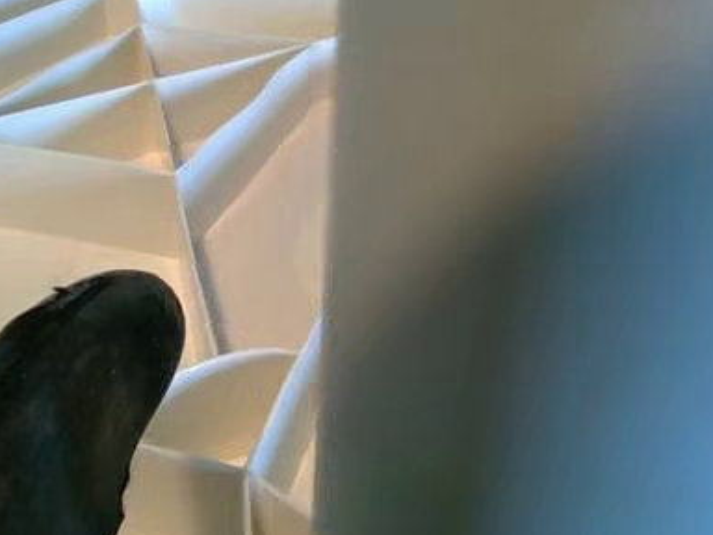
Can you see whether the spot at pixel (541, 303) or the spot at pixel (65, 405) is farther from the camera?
the spot at pixel (65, 405)
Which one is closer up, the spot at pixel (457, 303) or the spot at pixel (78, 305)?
the spot at pixel (457, 303)
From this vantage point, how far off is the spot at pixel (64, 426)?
6.8 cm
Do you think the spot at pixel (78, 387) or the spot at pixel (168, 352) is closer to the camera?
the spot at pixel (78, 387)
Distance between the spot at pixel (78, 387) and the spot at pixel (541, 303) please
4.6 cm
